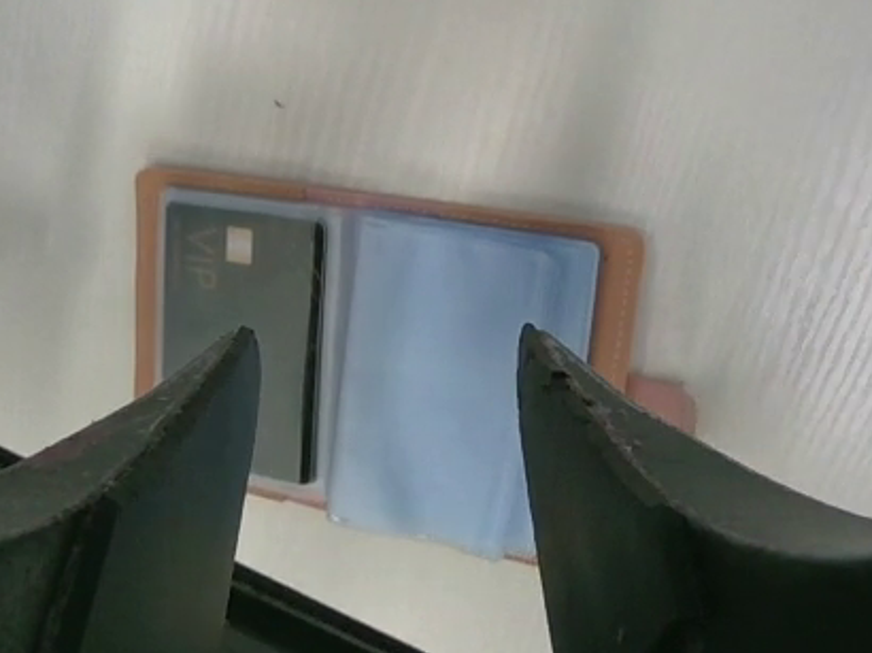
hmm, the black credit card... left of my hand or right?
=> Aligning the TCP with the black credit card requires a shift to the left.
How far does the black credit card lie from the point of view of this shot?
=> Relative to the camera, the black credit card sits at a depth of 0.258 meters.
